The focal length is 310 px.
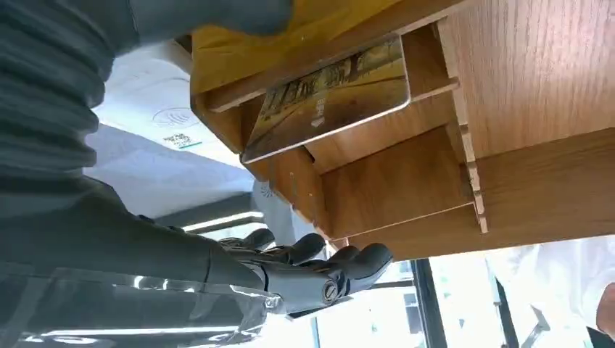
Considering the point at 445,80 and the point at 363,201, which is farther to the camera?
the point at 363,201

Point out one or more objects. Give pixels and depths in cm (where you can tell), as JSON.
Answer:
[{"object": "gold card", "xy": [326, 98], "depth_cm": 9.1}, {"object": "white card sensor", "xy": [170, 119]}]

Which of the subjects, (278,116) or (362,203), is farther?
(362,203)

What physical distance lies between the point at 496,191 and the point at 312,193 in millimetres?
108

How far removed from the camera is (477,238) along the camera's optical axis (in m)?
0.18

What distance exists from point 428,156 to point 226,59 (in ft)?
0.40

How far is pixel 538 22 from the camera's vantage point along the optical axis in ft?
0.41

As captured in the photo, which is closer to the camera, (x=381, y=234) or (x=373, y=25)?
(x=373, y=25)

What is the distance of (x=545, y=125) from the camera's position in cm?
16.6

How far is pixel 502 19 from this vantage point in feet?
0.41

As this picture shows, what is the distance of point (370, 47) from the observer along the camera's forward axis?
0.312 feet

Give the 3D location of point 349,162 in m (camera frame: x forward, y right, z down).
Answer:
(0.206, 0.028, -0.009)

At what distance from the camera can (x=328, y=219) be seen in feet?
0.67

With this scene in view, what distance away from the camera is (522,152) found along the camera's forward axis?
0.589 feet

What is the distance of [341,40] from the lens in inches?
3.89

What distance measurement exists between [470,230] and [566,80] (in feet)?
0.29

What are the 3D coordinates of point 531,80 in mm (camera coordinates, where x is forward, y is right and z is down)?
(145, 104, -45)

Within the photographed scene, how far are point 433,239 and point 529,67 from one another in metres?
0.10
